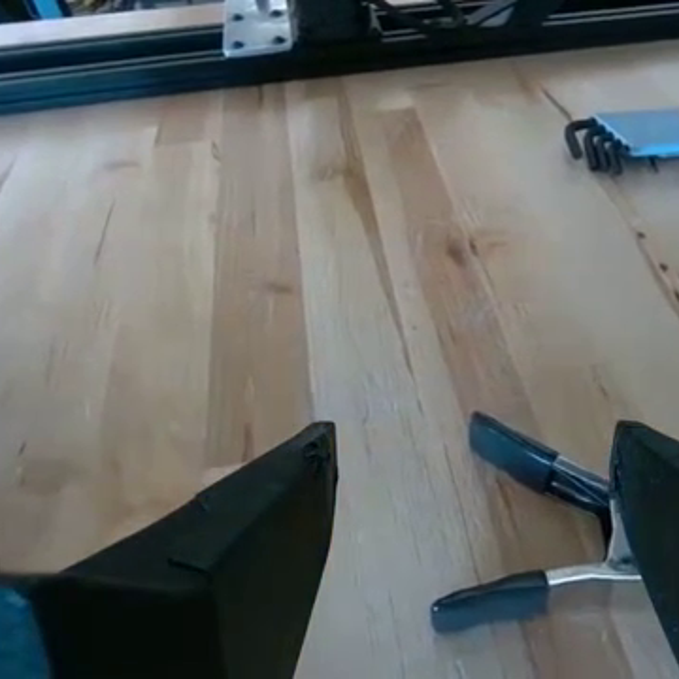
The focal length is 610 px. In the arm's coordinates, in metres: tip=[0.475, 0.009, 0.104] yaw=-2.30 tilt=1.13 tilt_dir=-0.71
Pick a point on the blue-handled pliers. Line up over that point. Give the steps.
Blue-handled pliers: at (496, 602)
Where the gripper would land: (482, 657)
Offset right in the picture ≈ 0.005 m
Offset up in the picture ≈ 0.011 m
Picture right, in the arm's axes = (cos(yaw), sin(yaw)) = (cos(-2.30), sin(-2.30)) = (-0.666, -0.746)
Picture up, in the arm's axes = (-sin(yaw), cos(yaw)) = (0.746, -0.666)
Move = offset right × picture right + offset up × picture up = 0.005 × (-0.666, -0.746) + 0.011 × (0.746, -0.666) = (0.005, -0.011) m
Goal = tip + move = (0.475, 0.009) + (0.005, -0.011) = (0.480, -0.002) m
Distance to move = √(0.005² + (-0.011)²) = 0.012 m
Already lined up (within 0.02 m)? 0.012 < 0.02, so yes
